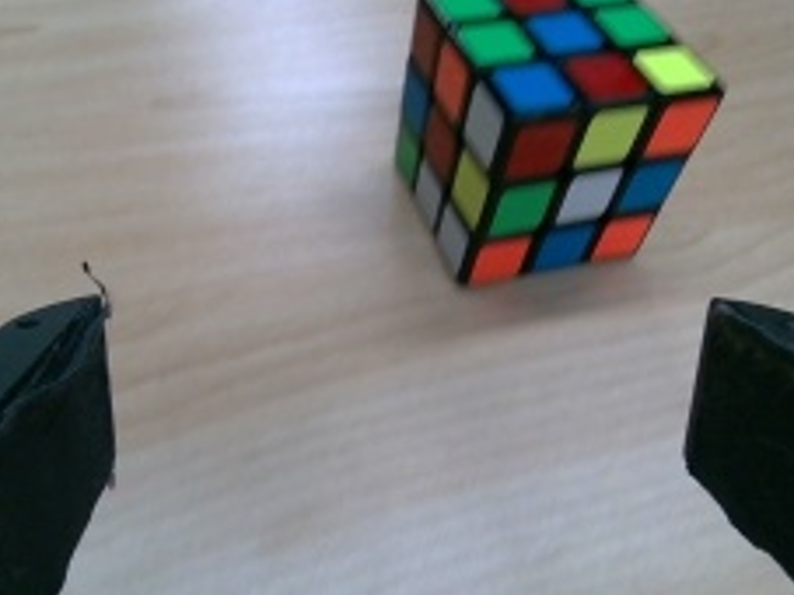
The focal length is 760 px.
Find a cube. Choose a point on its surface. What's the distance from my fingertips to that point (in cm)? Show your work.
Where the fingertips would meet: at (389, 379), depth ≈ 11.4 cm
Cube: at (557, 92), depth ≈ 16.7 cm
Forward = object depth − fingertip depth = 16.7 − 11.4 = 5.3 cm
Right of the fingertips ≈ 4.2 cm
Down from the fingertips ≈ -5.9 cm
Distance = √(forward² + right² + down²) = √(5.3² + 4.2² + (-5.9)²) = 9.0 cm
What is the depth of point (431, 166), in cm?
20.5
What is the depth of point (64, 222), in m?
0.21
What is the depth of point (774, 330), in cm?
7.1
